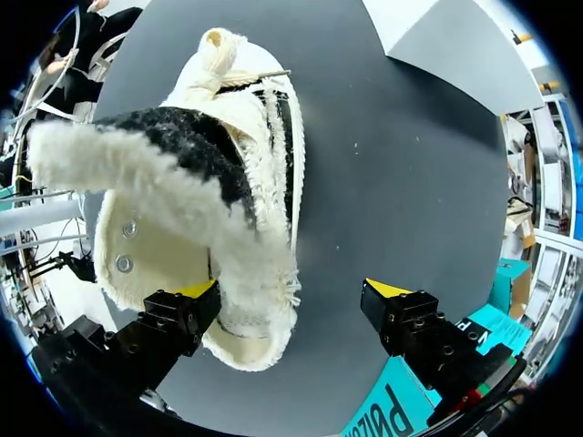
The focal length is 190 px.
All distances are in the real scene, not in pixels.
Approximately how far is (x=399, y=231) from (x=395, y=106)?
12.8cm

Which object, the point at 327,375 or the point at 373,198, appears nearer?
the point at 373,198

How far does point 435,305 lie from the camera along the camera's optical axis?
0.203 ft

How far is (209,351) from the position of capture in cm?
16.8

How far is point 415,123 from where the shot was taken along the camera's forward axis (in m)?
0.15

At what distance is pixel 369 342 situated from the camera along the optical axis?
18.3cm

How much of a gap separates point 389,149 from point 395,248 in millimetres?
96

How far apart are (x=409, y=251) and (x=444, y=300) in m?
0.13

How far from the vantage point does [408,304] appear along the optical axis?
0.07 meters

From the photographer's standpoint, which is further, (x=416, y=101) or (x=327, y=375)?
(x=327, y=375)

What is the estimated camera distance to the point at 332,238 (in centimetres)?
16.2

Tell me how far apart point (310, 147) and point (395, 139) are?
8.7 centimetres

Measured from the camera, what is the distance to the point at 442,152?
0.529 feet

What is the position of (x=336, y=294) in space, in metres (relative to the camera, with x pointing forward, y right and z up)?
(0.169, 0.041, -0.074)

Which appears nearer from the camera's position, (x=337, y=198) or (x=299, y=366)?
(x=337, y=198)

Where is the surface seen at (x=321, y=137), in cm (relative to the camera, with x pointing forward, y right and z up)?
(14.9, 2.3, 6.6)

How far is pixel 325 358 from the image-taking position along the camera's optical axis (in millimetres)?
180

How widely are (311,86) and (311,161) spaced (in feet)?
0.24

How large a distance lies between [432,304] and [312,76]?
0.623ft

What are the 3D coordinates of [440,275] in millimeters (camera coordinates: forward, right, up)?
(180, 185, -74)

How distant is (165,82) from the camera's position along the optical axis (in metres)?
0.13
